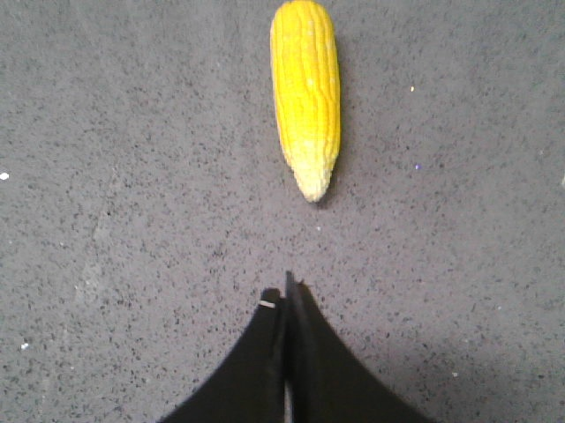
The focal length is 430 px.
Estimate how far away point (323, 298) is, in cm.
26.0
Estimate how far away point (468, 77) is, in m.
0.360
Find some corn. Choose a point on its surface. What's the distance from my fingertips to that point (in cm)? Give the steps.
Where the fingertips would meet: pixel (290, 320), depth ≈ 11.7 cm
Corn: pixel (305, 70), depth ≈ 30.6 cm
Ahead = object depth − fingertip depth = 30.6 − 11.7 = 18.9 cm
Right of the fingertips ≈ 1.5 cm
Down from the fingertips ≈ -12.4 cm
Straight-line distance = √(ahead² + right² + down²) = √(18.9² + 1.5² + (-12.4)²) = 22.7 cm
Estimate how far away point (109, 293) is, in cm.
26.6
